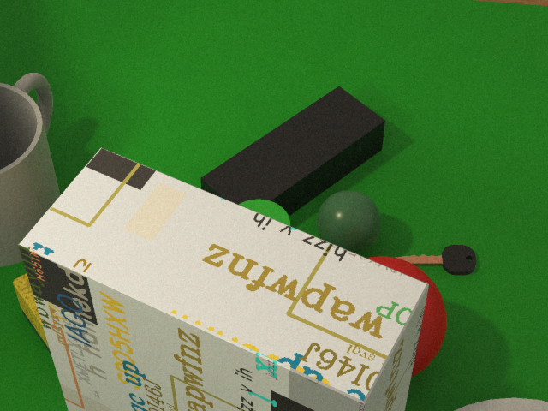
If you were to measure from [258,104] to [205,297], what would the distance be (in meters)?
0.349

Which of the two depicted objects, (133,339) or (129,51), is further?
(129,51)

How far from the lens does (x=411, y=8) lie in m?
0.821

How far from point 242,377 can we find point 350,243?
0.768ft

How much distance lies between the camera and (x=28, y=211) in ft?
2.117

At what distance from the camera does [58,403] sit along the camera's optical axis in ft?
1.998

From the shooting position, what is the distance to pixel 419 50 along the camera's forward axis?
79.2cm

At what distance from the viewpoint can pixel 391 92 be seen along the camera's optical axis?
2.507ft

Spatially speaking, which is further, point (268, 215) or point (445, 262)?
point (445, 262)

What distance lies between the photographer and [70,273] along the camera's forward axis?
17.18 inches

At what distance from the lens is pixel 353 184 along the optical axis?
711mm

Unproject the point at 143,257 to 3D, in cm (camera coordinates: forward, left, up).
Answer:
(43.6, 5.2, -2.1)

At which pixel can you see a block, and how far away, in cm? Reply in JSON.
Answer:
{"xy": [301, 154], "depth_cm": 68.9}

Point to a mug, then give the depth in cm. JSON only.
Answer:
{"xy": [30, 171], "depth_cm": 62.7}

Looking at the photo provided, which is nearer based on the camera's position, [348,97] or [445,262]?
[445,262]

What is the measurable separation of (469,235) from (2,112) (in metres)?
0.301

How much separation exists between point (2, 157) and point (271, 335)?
350 mm

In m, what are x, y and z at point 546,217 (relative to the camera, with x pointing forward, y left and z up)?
(0.694, -0.174, -0.007)

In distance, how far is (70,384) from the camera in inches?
20.53
